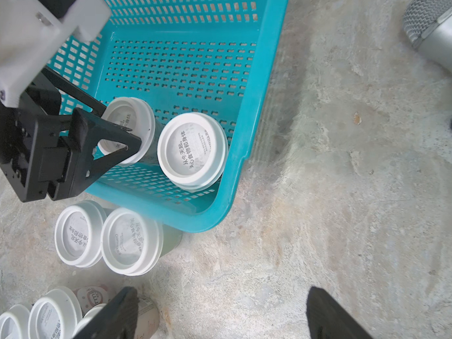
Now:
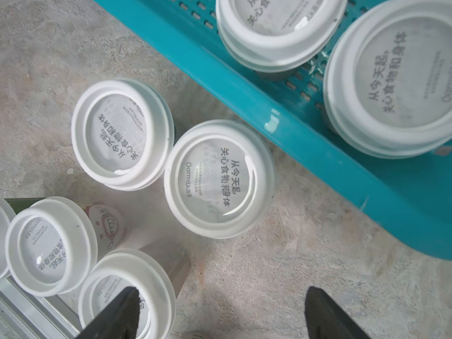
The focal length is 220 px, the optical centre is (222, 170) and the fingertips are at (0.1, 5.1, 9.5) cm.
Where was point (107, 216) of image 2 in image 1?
[92, 292]
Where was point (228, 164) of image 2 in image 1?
[134, 226]
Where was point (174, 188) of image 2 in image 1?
[108, 251]
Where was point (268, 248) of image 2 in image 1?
[203, 276]
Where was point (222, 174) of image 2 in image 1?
[132, 233]
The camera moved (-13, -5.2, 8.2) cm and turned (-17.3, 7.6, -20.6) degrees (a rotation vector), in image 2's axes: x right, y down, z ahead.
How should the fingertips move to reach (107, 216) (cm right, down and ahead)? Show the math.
Same point in image 1: (92, 292)
Lens distortion: small
Corrected for the turn = (92, 292) rotated by (17.3, -7.6, 20.6) degrees = (38, 167)
Shift in x = 38 - 107 = -69 px
Pixels from centre = 38 - 222 = -184 px
Depth = (focal length × move right - pixels from centre × move ahead) / shift = (220 × (-13) - (-184) × 8.2) / (-69) = (-2860 - (-1508.8)) / (-69) = -1351.2 / (-69) = 19.6 cm
Right of the camera ≈ -10.2 cm
Down from the camera ≈ 3.8 cm
Offset = (right, down, depth) - fingertips = (-10.2, 3.8, 19.6) - (0.1, 5.1, 9.5) = (-10.3, -1.3, 10.1) cm
Is that point where the fingertips would close? no
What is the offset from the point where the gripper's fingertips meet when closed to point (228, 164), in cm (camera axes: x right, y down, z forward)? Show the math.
Same point in image 1: (134, 226)
Lens distortion: small
Corrected for the turn = (134, 226) rotated by (17.3, -7.6, 20.6) degrees = (96, 119)
Shift in x = 96 - 228 = -132 px
Pixels from centre = 96 - 222 = -126 px
Depth = (focal length × move right - pixels from centre × move ahead) / shift = (220 × (-13) - (-126) × 8.2) / (-132) = (-2860 - (-1033.2)) / (-132) = -1826.8 / (-132) = 13.8 cm
Right of the camera = (x - centre x) × depth / focal length = (228 - 222) × 13.8 / 220 = 0.4 cm
Down from the camera = (y - centre y) × depth / focal length = (164 - 170) × 13.8 / 220 = -0.4 cm
Offset = (right, down, depth) - fingertips = (0.4, -0.4, 13.8) - (0.1, 5.1, 9.5) = (0.3, -5.5, 4.3) cm
Is that point where the fingertips would close? no
